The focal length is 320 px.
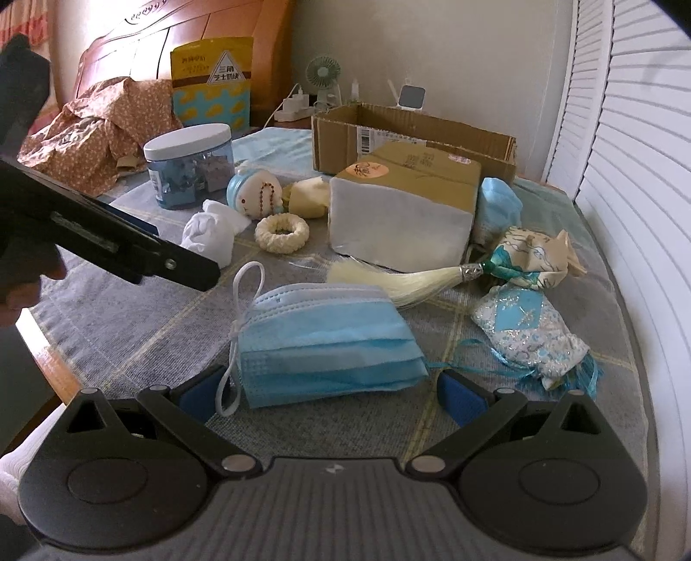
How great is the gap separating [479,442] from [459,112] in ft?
3.421

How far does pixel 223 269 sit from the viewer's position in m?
0.222

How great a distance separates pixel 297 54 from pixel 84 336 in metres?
1.147

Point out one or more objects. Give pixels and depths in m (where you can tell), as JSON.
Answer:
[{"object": "cream tassel", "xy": [389, 281]}, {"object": "open cardboard box", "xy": [410, 138], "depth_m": 0.284}, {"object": "gold tissue box", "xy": [402, 216], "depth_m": 0.194}]

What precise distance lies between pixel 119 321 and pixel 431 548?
0.214m

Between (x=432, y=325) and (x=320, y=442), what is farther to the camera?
(x=432, y=325)

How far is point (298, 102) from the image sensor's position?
2.736 feet

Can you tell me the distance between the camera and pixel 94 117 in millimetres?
628

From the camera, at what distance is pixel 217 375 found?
4.63 inches

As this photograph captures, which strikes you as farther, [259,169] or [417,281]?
[259,169]

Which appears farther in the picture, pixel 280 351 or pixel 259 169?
pixel 259 169

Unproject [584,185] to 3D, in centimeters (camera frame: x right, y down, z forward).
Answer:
(40.3, -17.9, 37.8)

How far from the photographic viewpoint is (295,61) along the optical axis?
3.003 feet

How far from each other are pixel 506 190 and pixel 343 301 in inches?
5.77

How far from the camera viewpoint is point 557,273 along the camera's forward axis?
15.1 cm

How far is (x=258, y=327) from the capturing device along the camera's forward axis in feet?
0.454

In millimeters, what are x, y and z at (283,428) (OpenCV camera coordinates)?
(-23, 59, 134)

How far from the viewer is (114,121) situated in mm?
611
